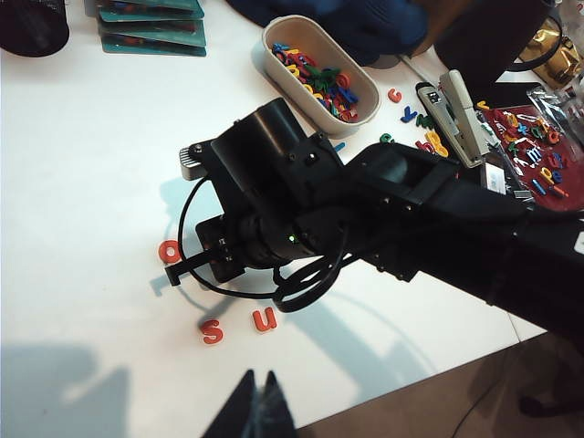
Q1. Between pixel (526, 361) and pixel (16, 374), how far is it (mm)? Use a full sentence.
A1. Taking depth into account, pixel (16, 374) and pixel (526, 361) are 1527 mm apart.

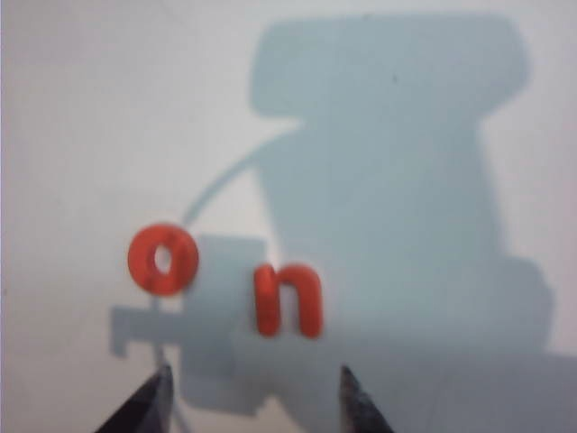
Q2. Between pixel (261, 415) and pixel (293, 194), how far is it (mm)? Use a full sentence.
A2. Taking depth into account, pixel (293, 194) and pixel (261, 415) are 80 mm apart.

